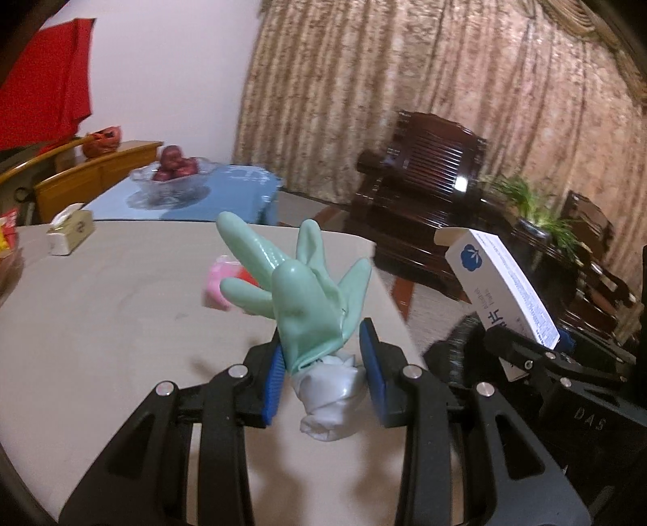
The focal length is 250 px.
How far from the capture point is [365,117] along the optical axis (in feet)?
5.91

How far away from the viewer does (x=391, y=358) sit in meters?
0.09

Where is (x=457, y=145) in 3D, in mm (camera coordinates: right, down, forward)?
(958, -872, 1482)

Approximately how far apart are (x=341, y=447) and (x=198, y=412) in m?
0.19

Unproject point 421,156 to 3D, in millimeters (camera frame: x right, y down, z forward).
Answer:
(697, -791, 1589)

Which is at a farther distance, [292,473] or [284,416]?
[284,416]

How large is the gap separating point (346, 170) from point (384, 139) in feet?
1.47

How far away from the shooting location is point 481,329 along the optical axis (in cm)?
34.0

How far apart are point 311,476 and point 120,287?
37.0cm

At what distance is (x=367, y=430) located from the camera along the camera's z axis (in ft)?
0.69

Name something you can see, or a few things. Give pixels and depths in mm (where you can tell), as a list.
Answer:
- mint-green rubber glove (303, 291): 99 mm
- potted plant (530, 206): 1180 mm
- tissue box (68, 234)
- pink wad (214, 276): 313 mm
- glass fruit bowl (174, 178)
- beige round table (101, 323)

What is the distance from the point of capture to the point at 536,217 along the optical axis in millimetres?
1166

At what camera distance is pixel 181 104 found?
139.5cm

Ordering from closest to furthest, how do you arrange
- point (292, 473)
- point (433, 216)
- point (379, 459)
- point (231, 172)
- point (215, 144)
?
point (292, 473) < point (379, 459) < point (231, 172) < point (433, 216) < point (215, 144)

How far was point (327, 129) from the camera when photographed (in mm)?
1943

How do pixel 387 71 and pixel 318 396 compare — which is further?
pixel 387 71

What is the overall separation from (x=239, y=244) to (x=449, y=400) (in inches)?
4.79

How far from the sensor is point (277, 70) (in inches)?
69.90
